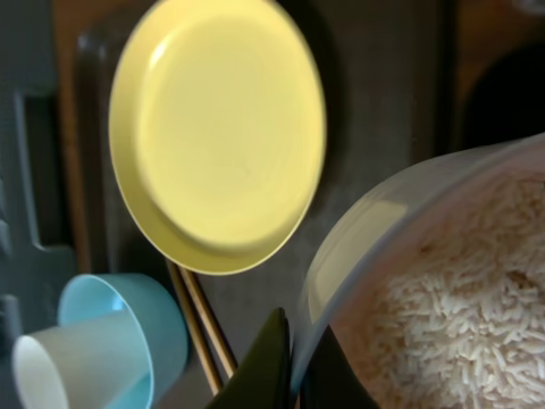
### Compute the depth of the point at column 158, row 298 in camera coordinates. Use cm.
29.1cm

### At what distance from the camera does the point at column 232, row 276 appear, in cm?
26.9cm

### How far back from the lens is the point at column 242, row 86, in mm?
235mm

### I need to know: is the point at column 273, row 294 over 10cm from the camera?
Yes

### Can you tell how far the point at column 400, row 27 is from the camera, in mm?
181mm

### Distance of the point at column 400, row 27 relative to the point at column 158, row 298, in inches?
9.8in

